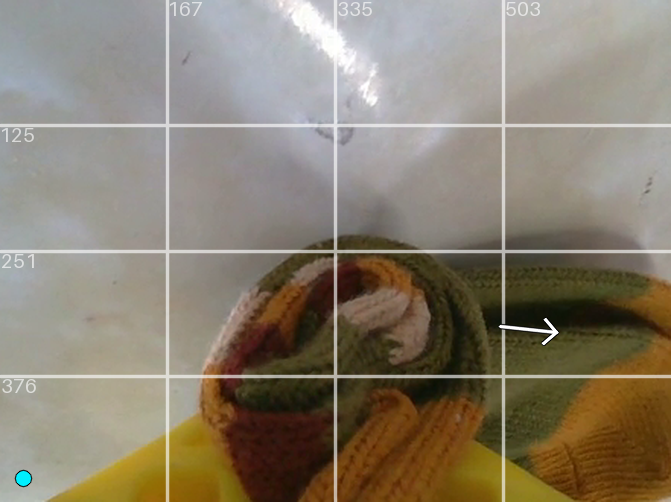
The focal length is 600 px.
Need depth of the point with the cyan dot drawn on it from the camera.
Approx. 11 centimeters.
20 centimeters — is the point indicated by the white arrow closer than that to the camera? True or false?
True.
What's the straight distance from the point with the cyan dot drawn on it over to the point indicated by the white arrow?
Approx. 10 centimeters.
